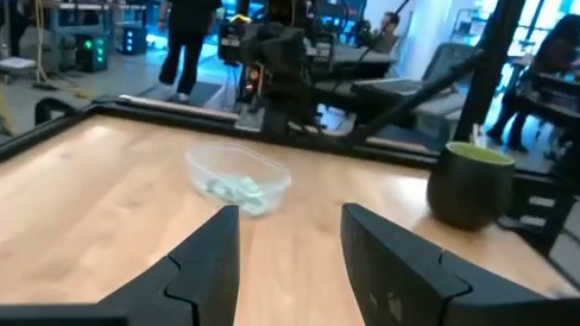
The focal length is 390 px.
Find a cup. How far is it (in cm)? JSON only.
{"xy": [470, 186], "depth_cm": 50.6}
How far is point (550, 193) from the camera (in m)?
0.716
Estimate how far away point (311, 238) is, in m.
0.450
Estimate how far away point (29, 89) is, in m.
4.040
